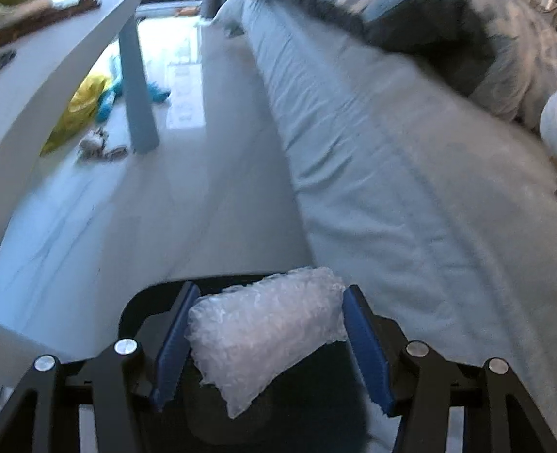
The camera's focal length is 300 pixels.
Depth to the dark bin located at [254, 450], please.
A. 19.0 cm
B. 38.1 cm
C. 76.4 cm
B

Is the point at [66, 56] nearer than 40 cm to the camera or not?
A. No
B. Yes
B

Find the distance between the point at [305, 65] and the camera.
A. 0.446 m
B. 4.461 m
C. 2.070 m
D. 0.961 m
A

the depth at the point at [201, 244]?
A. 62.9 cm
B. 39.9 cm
A

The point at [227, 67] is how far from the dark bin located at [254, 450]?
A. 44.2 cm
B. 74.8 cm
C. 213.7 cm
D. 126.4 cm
D

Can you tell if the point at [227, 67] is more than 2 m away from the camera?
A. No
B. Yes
A

